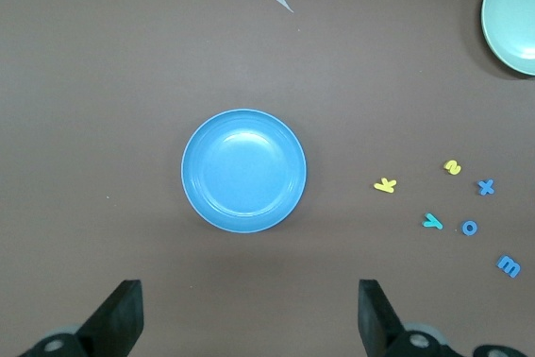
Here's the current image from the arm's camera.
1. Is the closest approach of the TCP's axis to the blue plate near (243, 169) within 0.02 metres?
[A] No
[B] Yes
A
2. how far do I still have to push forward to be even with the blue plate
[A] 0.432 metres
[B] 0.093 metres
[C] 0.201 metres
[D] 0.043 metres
A
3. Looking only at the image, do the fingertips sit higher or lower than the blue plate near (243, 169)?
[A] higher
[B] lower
B
